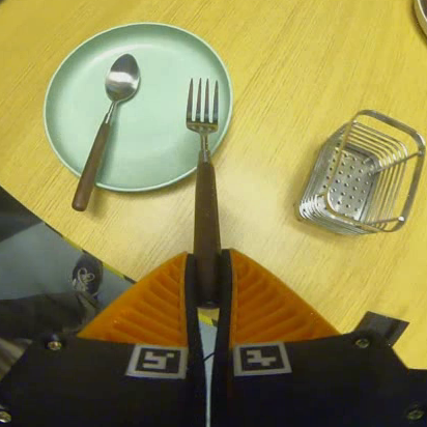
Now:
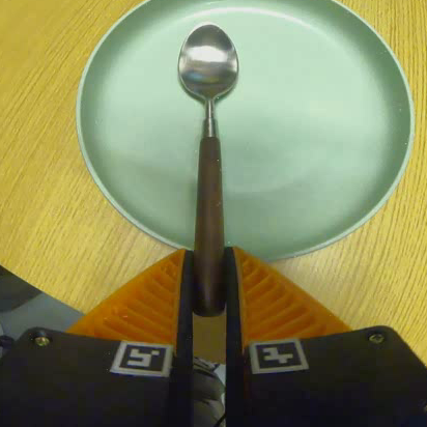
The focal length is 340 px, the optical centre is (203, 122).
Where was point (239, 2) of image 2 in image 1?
[153, 40]
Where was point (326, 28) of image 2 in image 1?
[203, 62]
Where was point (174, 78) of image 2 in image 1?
[104, 85]
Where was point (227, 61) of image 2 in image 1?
[131, 81]
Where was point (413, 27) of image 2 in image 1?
[280, 64]
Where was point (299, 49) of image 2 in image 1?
[180, 74]
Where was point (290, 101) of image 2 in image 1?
[162, 106]
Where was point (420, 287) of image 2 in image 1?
hidden
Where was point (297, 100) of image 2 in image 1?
[167, 106]
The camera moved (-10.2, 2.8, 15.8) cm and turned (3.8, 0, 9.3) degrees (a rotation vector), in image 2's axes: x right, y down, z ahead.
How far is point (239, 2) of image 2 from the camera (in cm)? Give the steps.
Match in image 1: (153, 40)
Lens distortion: too large to triangulate
Depth ≈ 24.7 cm
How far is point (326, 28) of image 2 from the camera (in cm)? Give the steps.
Match in image 1: (203, 62)
Lens distortion: too large to triangulate
Depth ≈ 23.3 cm
